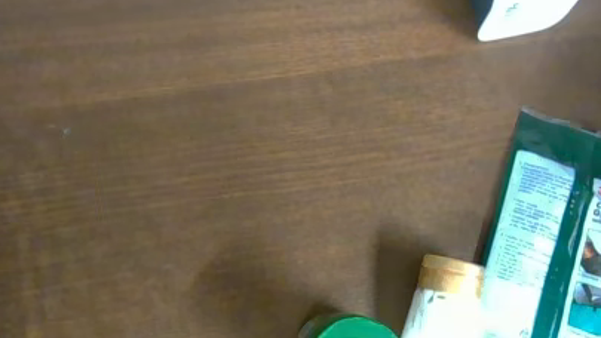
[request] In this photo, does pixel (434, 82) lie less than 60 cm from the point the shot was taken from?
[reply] yes
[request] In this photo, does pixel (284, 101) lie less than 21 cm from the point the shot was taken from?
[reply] no
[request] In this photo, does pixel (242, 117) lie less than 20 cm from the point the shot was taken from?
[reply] no
